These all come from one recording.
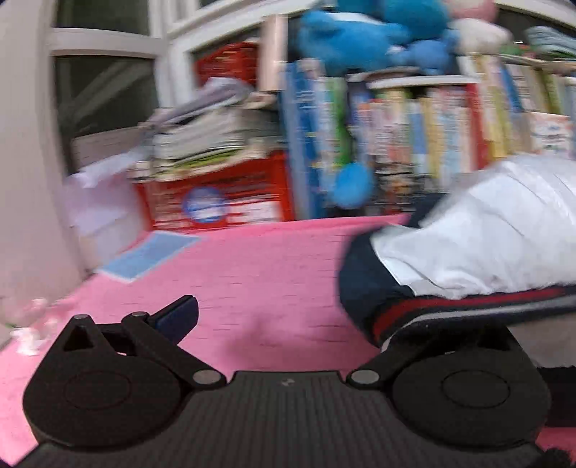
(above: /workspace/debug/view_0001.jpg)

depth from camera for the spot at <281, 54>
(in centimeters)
39.2 cm

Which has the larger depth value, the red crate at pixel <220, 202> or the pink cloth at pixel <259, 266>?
The red crate

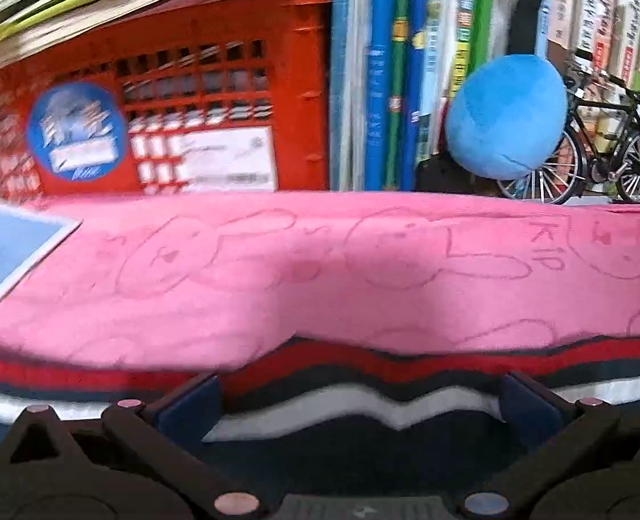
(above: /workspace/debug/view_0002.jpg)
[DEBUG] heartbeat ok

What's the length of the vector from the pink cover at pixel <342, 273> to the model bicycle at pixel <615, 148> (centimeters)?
23.6 cm

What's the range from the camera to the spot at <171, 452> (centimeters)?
7.4 cm

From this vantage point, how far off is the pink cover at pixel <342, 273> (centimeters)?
20.8 cm

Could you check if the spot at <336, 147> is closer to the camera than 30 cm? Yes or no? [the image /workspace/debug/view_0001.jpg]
No

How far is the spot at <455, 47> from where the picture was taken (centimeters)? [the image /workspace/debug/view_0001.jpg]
33.3 cm

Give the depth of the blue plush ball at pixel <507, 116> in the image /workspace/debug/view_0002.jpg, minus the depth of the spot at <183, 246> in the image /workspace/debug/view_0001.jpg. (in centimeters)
-27.0 cm

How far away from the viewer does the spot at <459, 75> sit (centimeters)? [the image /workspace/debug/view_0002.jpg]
22.9 cm

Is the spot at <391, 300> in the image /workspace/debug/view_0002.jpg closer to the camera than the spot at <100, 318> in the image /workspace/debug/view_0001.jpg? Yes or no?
Yes

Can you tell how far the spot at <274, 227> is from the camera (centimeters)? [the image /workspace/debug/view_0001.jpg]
46.8 cm

